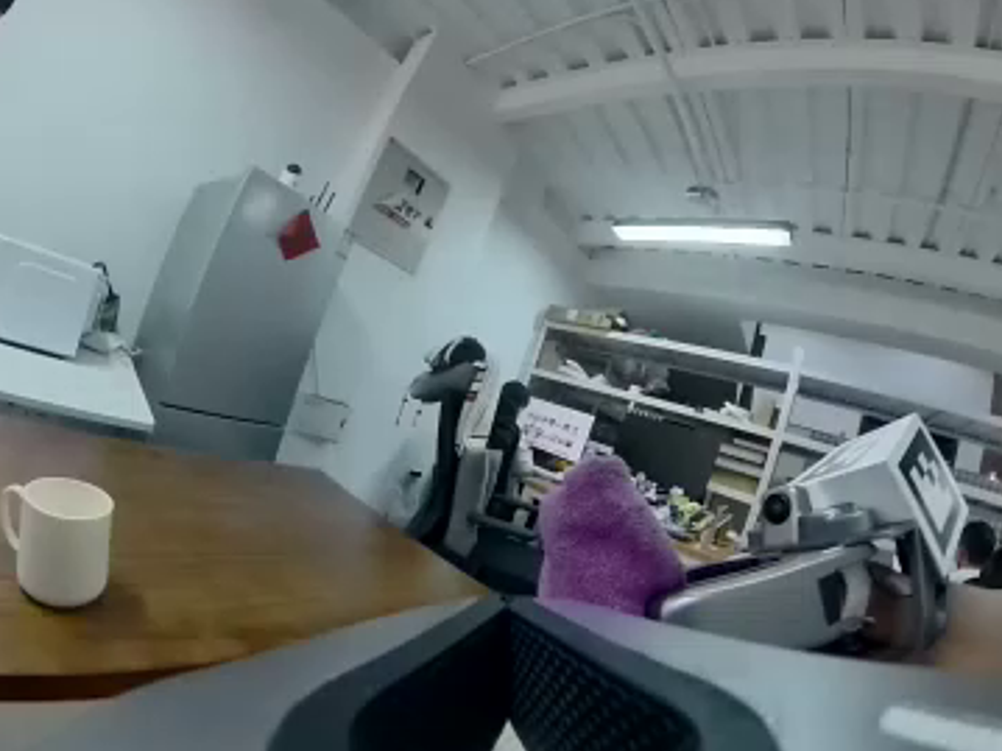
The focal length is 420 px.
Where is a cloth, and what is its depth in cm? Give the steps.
Position in the image: (609, 554)
Edge pixels: (542, 536), (665, 536)
Apparent size = 665 − 542 = 123 px
Actual size ≈ 4.4 cm
Distance = focal length × actual size ÷ apparent size = 420 × 4.4 ÷ 123 = 15.0 cm
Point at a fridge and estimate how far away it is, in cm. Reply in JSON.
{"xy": [230, 316], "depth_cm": 128.4}
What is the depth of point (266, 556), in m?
0.524
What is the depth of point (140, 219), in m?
1.356
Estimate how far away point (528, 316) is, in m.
3.393
